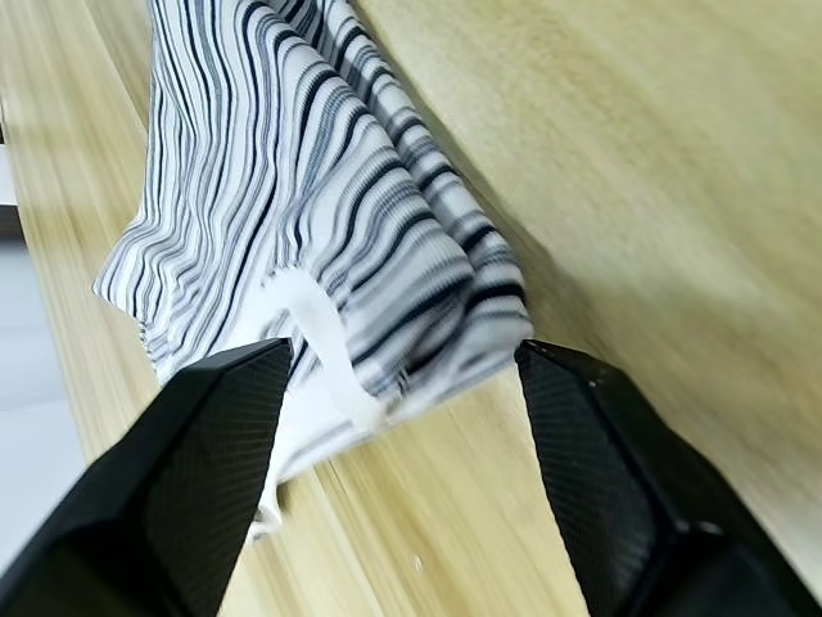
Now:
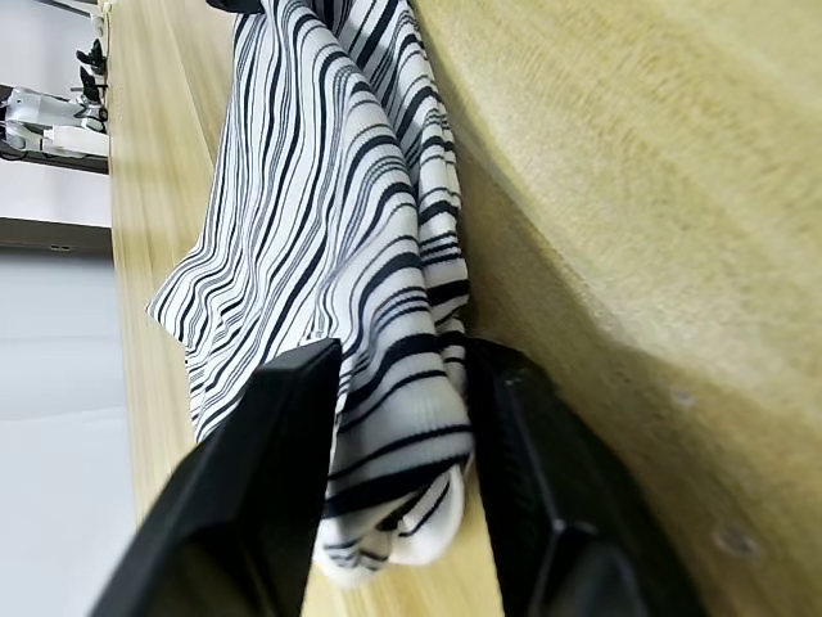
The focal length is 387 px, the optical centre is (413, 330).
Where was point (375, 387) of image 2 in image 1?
moved
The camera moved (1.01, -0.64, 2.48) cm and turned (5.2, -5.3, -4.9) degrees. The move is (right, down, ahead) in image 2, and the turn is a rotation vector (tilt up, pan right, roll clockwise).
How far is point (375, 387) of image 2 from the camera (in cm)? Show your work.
Match in image 1: it moved, so can't triangulate
Estimated depth: about 8.4 cm
